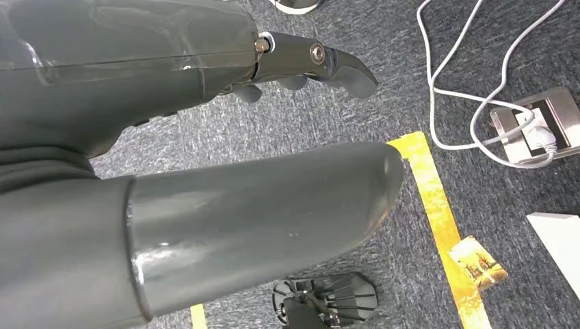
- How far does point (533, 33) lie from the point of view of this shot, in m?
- Approximately 0.550 metres.
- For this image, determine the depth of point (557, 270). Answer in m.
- Roughly 0.501 metres.
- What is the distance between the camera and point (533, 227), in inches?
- Roughly 20.4 inches from the viewpoint.
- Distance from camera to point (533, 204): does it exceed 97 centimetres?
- no
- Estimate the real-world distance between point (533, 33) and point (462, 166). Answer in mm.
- They're about 277 millimetres apart.
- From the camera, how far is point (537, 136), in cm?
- Looks like 51.5 centimetres.
